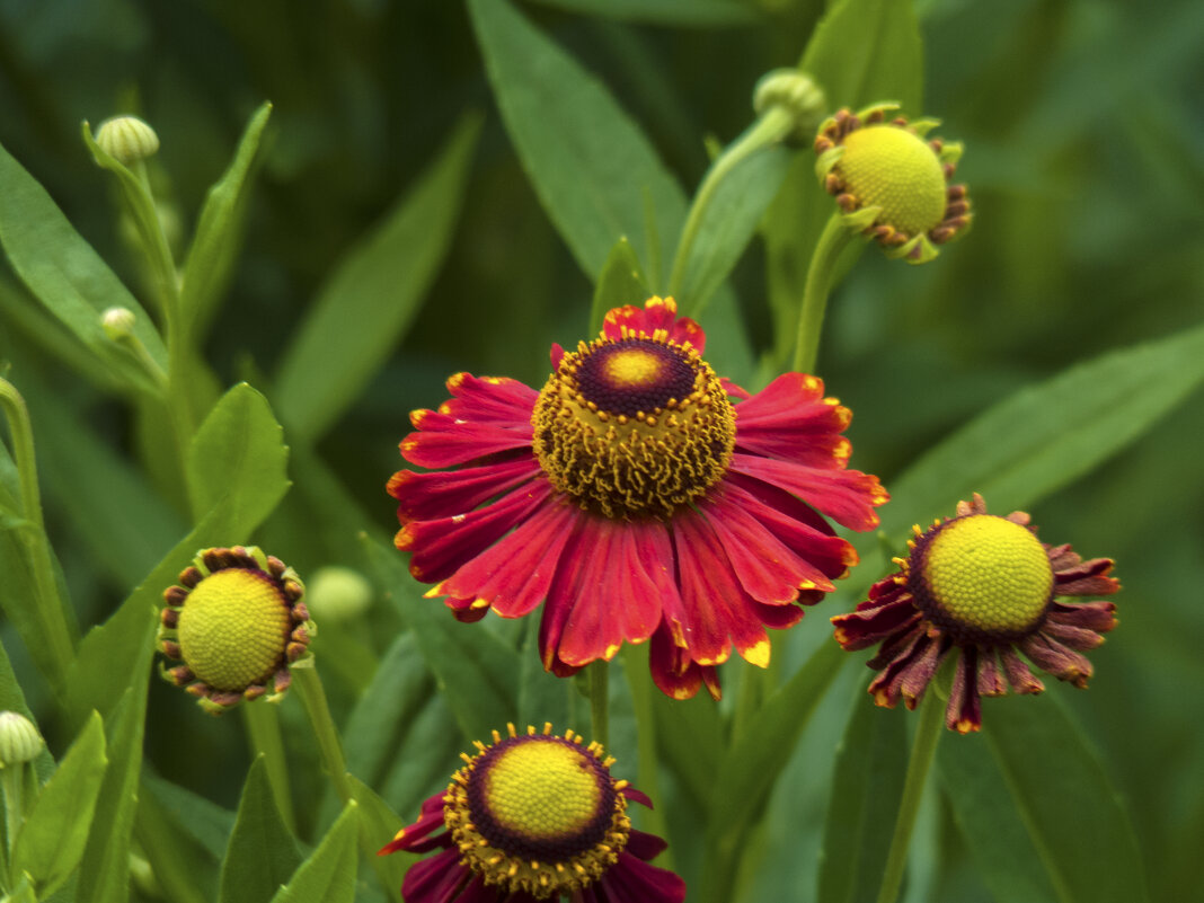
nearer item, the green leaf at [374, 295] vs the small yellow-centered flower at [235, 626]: The small yellow-centered flower
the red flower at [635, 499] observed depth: 227 mm
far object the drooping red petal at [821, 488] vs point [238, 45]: Point [238, 45]
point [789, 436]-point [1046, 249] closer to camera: Point [789, 436]
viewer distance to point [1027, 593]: 210 mm
